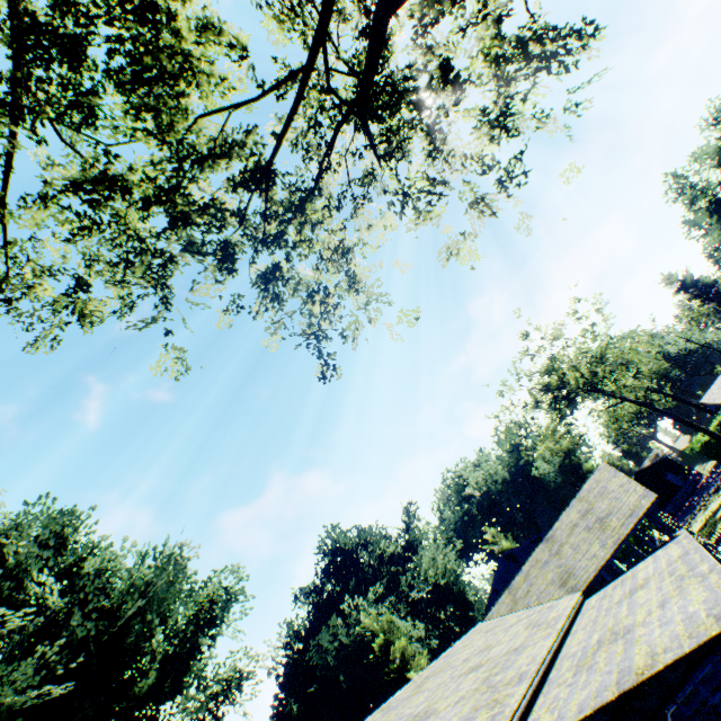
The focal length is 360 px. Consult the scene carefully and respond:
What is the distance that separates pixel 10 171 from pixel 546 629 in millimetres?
17901

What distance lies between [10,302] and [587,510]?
2223cm

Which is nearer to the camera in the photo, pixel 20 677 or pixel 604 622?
pixel 604 622

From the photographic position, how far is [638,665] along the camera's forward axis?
5.05 m

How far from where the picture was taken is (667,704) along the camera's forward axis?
4801mm

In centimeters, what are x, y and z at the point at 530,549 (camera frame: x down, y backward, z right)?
(1811, -3459, 1627)

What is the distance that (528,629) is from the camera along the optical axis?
1138 cm

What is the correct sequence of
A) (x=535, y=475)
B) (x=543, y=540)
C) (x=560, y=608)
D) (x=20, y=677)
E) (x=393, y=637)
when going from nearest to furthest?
(x=560, y=608)
(x=543, y=540)
(x=20, y=677)
(x=393, y=637)
(x=535, y=475)

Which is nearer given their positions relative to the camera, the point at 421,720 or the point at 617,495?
the point at 421,720

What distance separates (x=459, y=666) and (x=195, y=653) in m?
28.2

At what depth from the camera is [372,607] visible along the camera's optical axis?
133 feet

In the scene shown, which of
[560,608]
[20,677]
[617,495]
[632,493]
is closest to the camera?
[560,608]

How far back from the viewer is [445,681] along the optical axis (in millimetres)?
10625

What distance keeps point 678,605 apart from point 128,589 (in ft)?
113

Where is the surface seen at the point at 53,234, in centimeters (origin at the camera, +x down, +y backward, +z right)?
(-363, -1041, -887)

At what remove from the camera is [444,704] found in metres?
8.41

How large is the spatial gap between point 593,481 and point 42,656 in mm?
34996

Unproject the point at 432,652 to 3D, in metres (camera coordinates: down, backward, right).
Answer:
(30.92, -38.12, 7.57)

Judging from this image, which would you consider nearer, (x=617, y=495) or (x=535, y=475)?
(x=617, y=495)

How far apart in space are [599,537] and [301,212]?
52.3 feet

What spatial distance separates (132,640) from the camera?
1056 inches

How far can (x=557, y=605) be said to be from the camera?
41.4 feet

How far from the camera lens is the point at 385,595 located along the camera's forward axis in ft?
144
